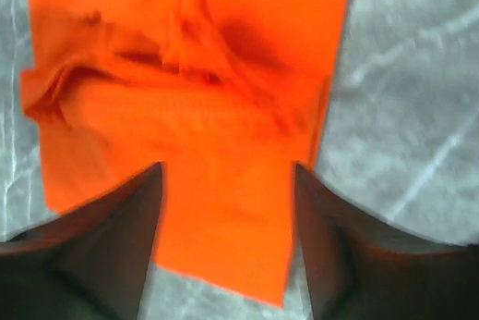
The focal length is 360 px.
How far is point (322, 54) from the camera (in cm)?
18.9
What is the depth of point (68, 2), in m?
0.23
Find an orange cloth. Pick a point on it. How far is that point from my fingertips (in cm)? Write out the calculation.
Where the fingertips would meet: at (226, 172), depth: about 14.9 cm
Orange cloth: at (186, 22), depth: about 19.4 cm
Forward = object depth - fingertip depth = 19.4 - 14.9 = 4.5 cm
Right of the fingertips: about -2.3 cm
Down from the fingertips: about -7.4 cm
Distance = sqrt(forward^2 + right^2 + down^2) = sqrt(4.5^2 + (-2.3)^2 + (-7.4)^2) = 9.0 cm
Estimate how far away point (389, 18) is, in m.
0.18
